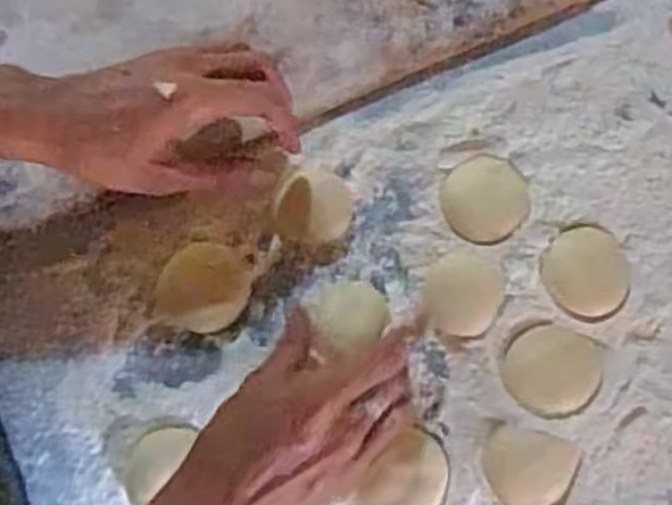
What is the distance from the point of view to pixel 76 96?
1.446 ft

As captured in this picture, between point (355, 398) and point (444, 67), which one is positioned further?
point (444, 67)

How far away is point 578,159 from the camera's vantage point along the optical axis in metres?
0.526

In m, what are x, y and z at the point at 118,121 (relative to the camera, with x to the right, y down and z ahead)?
(-0.112, -0.069, 0.440)

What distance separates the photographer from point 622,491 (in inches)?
20.10

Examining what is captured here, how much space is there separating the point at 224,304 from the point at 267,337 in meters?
0.034

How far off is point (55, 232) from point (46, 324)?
0.056 metres

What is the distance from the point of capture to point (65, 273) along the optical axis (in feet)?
1.750

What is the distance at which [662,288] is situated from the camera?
1.698ft

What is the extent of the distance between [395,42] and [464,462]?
26.6 cm

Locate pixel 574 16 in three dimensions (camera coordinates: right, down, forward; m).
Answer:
(0.159, -0.157, 0.542)

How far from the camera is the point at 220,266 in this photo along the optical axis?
538 mm

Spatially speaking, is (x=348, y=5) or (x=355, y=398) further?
(x=348, y=5)

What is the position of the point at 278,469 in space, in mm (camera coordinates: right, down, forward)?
(-28, 107, 438)

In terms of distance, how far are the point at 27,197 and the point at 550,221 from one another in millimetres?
324

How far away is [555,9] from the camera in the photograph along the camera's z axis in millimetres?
541

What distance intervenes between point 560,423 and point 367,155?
20.1 centimetres

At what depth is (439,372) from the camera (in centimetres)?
52.4

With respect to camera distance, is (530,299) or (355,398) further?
(530,299)

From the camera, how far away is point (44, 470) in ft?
1.715

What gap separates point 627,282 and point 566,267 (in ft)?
0.132
